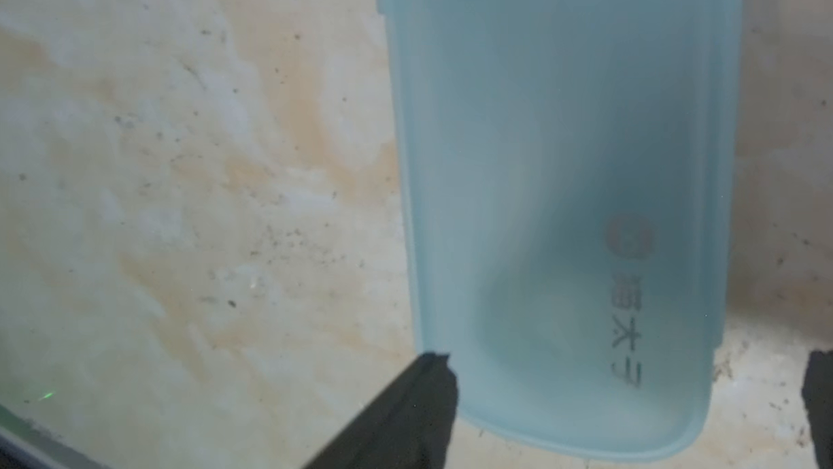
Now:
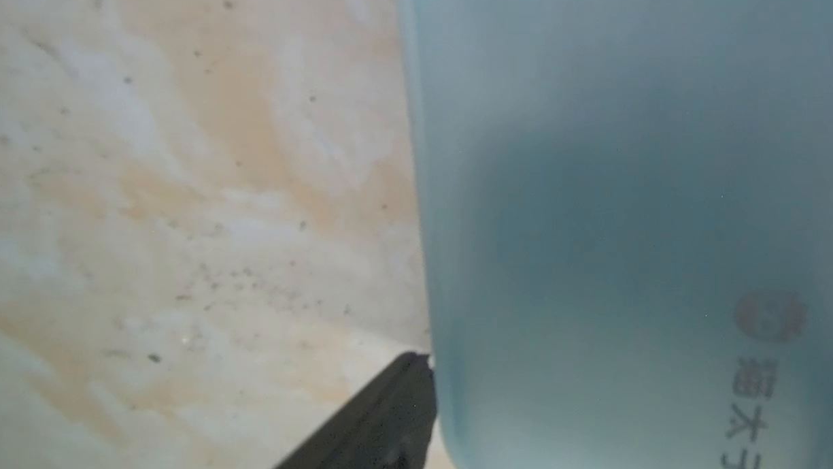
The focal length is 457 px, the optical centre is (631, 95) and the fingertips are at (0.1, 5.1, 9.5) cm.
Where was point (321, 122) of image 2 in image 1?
[349, 116]
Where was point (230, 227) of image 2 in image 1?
[289, 196]
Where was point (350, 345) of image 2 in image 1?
[363, 294]
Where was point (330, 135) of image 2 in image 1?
[354, 125]
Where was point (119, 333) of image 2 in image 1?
[211, 283]
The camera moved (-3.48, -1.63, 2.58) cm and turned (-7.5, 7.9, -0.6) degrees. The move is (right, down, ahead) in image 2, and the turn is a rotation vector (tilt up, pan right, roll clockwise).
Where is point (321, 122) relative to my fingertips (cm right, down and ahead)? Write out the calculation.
Match in image 1: (349, 116)
Lens distortion: small
Corrected for the turn = (349, 116) rotated by (7.5, -7.9, 0.6) degrees = (252, 51)
Disparity in y = 51 - 122 = -71 px
Pixels from centre = 51 - 95 = -44 px
Depth = (focal length · move down - pixels from centre · move ahead) / disparity = (457 · (-1.63) - (-44) · 2.58) / (-71) = (-744.91 - (-113.52)) / (-71) = -631.39 / (-71) = 8.9 cm
Right of the camera = (x - centre x) · depth / focal length = (321 - 631) · 8.9 / 457 = -6.0 cm
Down from the camera = (y - centre y) · depth / focal length = (122 - 95) · 8.9 / 457 = 0.5 cm
Offset = (right, down, depth) - fingertips = (-6.0, 0.5, 8.9) - (0.1, 5.1, 9.5) = (-6.1, -4.6, -0.6) cm
Between the fingers? no
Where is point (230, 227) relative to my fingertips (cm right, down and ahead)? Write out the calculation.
Match in image 1: (289, 196)
Lens distortion: small
Corrected for the turn = (289, 196) rotated by (7.5, -7.9, 0.6) degrees = (187, 139)
Disparity in y = 139 - 227 = -88 px
Pixels from centre = 139 - 95 = 44 px
Depth = (focal length · move down - pixels from centre · move ahead) / disparity = (457 · (-1.63) - 44 · 2.58) / (-88) = (-744.91 - 113.52) / (-88) = -858.43 / (-88) = 9.8 cm
Right of the camera ≈ -8.6 cm
Down from the camera ≈ 2.6 cm
Offset = (right, down, depth) - fingertips = (-8.6, 2.6, 9.8) - (0.1, 5.1, 9.5) = (-8.7, -2.5, 0.3) cm
Between the fingers? no
